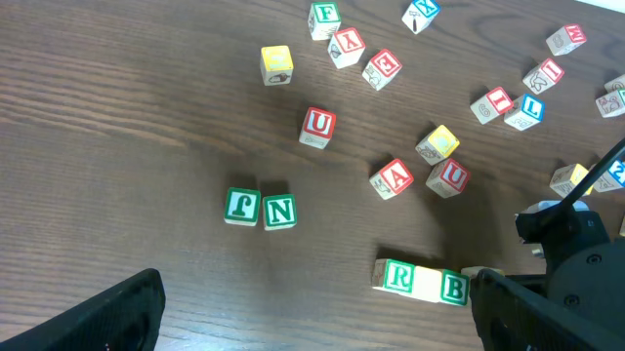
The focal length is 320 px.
What would you say the width of the red-lettered cube seen at 392,179 is in cm? Round it.
roughly 4cm
